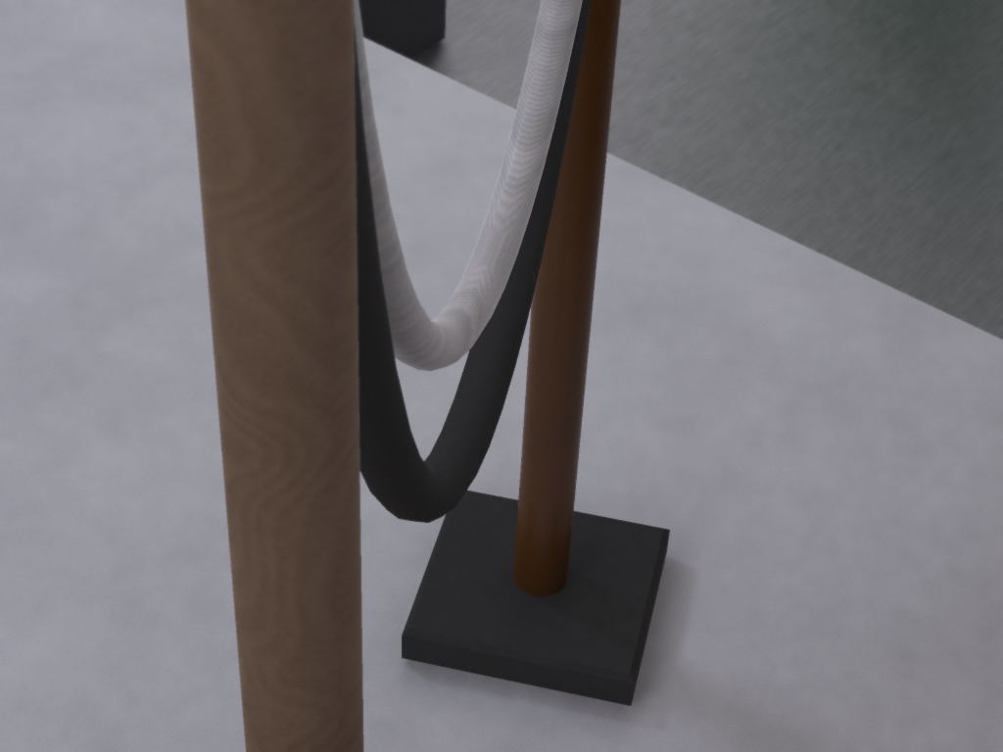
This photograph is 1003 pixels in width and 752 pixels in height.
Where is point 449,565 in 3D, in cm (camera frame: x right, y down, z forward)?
(-1.7, 6.2, 61.3)

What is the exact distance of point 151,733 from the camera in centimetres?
57.5

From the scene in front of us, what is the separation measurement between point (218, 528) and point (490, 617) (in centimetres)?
10.7

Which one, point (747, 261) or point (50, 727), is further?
point (747, 261)

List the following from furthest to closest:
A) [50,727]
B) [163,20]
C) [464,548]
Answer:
[163,20], [464,548], [50,727]

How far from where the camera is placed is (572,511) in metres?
0.586

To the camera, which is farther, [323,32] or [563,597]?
[563,597]

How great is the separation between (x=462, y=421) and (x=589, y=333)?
0.456 feet

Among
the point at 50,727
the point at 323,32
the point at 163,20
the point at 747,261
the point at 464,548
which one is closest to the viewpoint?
the point at 323,32

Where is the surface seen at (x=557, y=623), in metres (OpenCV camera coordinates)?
(0.018, 0.079, 0.595)

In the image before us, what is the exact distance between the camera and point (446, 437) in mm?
400

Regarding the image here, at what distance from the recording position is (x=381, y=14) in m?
2.231

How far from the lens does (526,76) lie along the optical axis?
1.393 feet

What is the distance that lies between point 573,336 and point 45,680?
0.205 metres

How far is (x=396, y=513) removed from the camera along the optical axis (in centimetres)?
34.9

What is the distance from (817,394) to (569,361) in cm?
19.7

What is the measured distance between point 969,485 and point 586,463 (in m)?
0.139

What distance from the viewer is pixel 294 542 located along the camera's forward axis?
0.853 feet

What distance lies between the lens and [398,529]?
645 millimetres

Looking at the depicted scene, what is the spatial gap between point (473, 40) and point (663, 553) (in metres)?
1.782

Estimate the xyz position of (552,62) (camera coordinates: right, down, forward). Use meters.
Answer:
(0.012, -0.071, 0.424)

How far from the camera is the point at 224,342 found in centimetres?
24.0

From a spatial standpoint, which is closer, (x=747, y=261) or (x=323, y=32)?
(x=323, y=32)
